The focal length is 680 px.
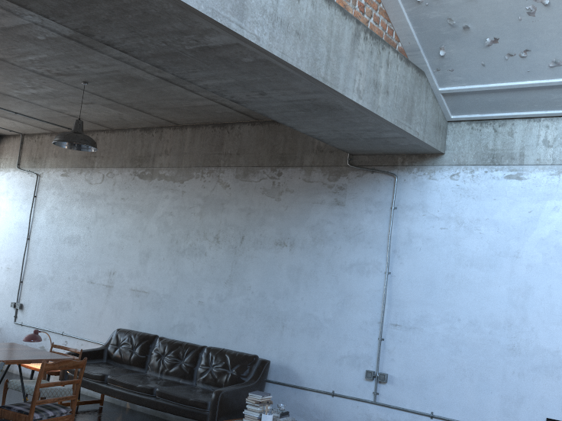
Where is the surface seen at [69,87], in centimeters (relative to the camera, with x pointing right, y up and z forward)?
(-252, 146, 797)

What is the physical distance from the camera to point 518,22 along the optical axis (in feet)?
18.8

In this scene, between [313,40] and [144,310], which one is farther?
[144,310]

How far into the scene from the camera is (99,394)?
9.45m

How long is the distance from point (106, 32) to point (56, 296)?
673cm

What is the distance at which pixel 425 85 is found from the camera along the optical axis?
6629 mm

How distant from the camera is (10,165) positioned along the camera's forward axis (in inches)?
456

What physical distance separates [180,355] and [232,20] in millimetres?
5076

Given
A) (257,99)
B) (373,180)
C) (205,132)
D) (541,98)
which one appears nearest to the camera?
(257,99)

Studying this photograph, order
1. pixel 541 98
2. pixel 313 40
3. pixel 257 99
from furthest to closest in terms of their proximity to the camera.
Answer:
pixel 541 98 → pixel 257 99 → pixel 313 40

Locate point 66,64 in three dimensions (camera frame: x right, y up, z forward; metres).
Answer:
(-2.25, 1.53, 7.03)

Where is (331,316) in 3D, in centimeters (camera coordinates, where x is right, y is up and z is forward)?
(56, -117, 755)

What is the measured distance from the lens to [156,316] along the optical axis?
9059 millimetres

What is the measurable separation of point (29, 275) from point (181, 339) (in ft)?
11.4

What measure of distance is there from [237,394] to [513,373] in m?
2.81

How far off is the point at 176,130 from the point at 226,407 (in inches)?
158

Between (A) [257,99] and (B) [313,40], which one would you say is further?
(A) [257,99]

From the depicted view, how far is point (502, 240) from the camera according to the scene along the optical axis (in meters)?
6.61

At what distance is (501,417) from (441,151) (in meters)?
2.65

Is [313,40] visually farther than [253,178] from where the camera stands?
No

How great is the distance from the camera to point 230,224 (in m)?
8.58

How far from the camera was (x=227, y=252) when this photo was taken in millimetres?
8542

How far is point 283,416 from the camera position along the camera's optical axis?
711 cm
